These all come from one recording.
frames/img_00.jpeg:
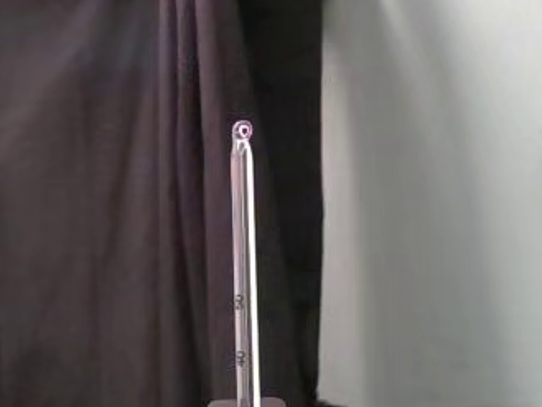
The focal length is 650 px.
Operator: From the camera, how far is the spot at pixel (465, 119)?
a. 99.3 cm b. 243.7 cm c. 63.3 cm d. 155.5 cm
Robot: a
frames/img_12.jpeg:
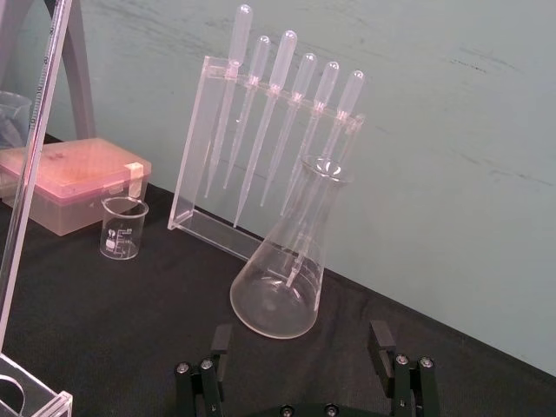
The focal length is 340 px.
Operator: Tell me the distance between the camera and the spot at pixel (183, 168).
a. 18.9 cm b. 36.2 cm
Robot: b
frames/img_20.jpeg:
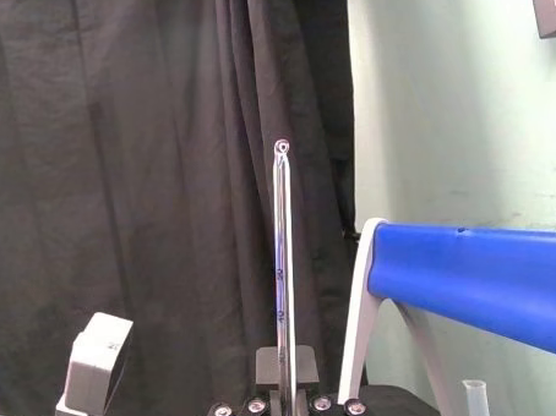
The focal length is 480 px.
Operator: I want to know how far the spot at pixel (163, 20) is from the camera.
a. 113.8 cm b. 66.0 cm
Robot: a
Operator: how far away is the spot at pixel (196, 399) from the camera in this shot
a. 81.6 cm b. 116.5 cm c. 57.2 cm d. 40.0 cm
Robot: b
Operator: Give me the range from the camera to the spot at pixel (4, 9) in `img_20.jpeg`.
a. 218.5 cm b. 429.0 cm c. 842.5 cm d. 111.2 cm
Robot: d
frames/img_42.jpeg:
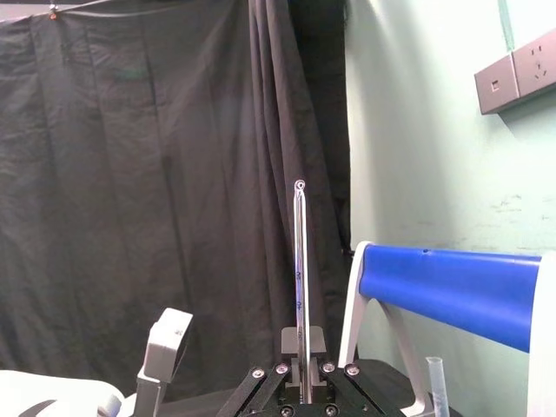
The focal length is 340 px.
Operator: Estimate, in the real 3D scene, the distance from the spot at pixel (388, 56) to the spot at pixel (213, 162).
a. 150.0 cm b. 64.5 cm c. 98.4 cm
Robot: b
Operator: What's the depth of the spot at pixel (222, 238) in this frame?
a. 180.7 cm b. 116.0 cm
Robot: b
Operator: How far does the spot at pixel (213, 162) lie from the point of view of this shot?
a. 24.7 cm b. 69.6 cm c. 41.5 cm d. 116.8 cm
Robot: d
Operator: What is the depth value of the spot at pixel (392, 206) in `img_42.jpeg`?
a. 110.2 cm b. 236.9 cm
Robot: a
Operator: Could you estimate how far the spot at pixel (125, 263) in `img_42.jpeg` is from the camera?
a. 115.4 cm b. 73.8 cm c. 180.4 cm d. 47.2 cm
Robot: a
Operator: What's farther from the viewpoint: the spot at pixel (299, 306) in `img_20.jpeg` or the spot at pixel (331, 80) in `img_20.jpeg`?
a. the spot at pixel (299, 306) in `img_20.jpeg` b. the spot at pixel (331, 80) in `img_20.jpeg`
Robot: b
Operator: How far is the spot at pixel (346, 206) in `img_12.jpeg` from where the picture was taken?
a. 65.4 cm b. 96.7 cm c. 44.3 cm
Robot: a
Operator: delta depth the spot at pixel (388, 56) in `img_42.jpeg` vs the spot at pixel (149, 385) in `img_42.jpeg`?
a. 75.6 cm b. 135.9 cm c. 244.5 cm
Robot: a
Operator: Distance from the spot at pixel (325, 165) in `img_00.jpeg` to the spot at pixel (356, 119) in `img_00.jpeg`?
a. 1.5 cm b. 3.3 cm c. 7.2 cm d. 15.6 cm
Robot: d
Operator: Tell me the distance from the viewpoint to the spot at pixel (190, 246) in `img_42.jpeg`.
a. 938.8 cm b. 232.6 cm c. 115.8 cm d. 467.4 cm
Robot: c
